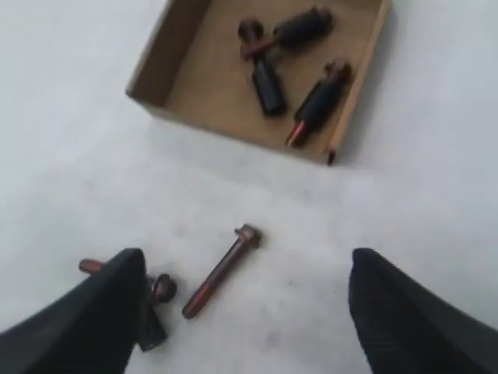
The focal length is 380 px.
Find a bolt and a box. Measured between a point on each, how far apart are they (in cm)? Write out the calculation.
Bolt: pixel (247, 241), depth ≈ 24.7 cm
Box: pixel (191, 79), depth ≈ 30.9 cm
Gap in the image plane ≈ 12.8 cm
Depth gap = 30.9 − 24.7 = 6.2 cm
Total distance = √(gap in the image plane² + depth gap²) = √(12.8² + 6.2²) = 14.2 cm
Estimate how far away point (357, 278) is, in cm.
11.3
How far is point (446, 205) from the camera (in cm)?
24.3
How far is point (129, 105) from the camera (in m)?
0.316
